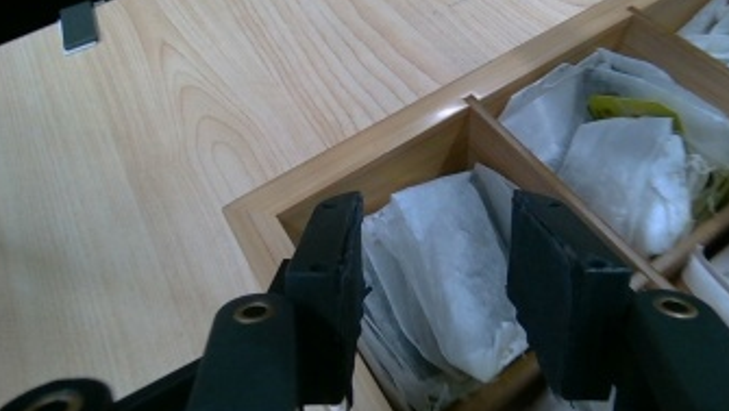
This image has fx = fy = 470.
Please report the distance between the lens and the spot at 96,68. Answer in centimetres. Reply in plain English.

The spot at 96,68 appears at a camera distance of 29.4 centimetres.

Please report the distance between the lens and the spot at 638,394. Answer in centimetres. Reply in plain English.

The spot at 638,394 appears at a camera distance of 6.5 centimetres.

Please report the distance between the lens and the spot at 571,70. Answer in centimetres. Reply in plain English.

The spot at 571,70 appears at a camera distance of 15.1 centimetres.

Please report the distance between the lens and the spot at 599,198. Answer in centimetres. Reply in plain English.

The spot at 599,198 appears at a camera distance of 13.4 centimetres.

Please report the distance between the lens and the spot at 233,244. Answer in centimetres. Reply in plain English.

The spot at 233,244 appears at a camera distance of 21.6 centimetres.

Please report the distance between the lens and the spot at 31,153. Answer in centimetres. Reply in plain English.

The spot at 31,153 appears at a camera distance of 26.4 centimetres.

